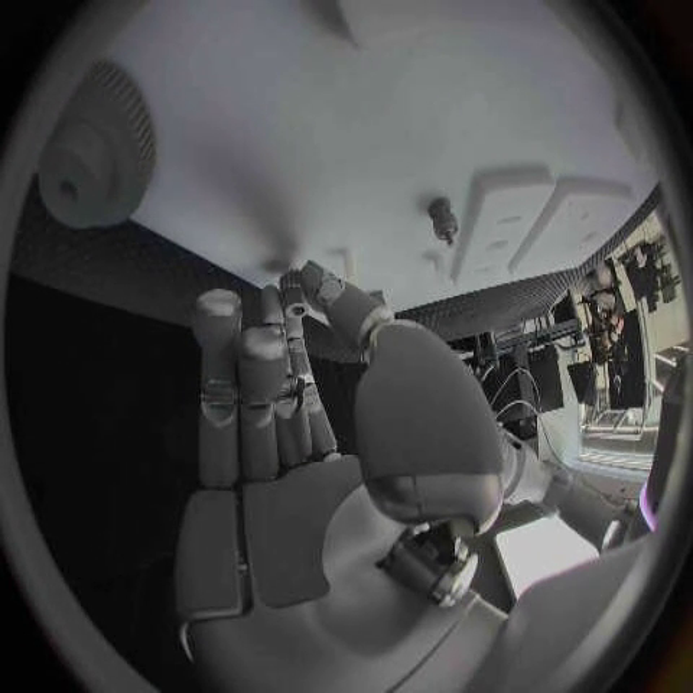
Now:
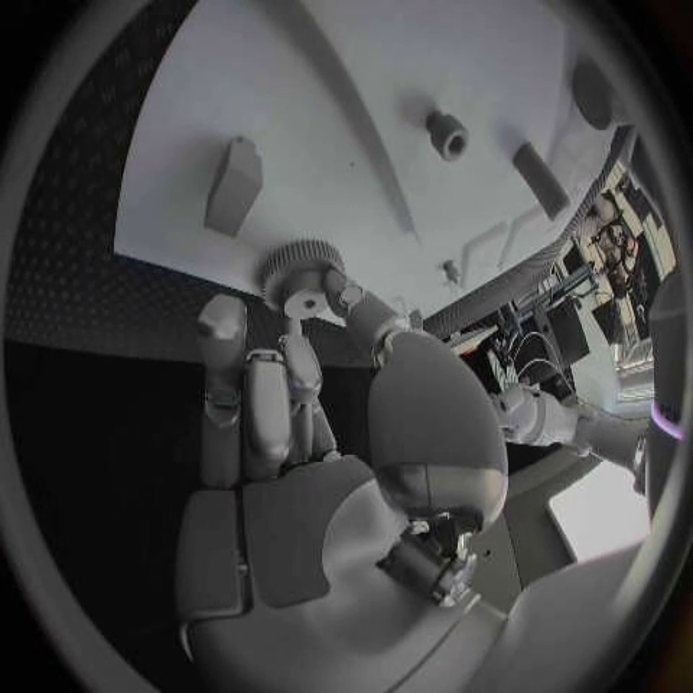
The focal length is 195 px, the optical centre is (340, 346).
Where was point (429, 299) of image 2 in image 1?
[400, 278]
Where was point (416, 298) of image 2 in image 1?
[377, 266]
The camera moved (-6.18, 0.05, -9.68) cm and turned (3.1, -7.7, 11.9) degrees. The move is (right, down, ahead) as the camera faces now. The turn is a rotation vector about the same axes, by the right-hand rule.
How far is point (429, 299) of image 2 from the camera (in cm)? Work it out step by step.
In image 1: (400, 278)
Lens distortion: too large to triangulate
Depth by eye ≈ 26.4 cm
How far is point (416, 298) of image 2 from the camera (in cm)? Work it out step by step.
In image 1: (377, 266)
Lens distortion: too large to triangulate
Depth by eye ≈ 24.6 cm
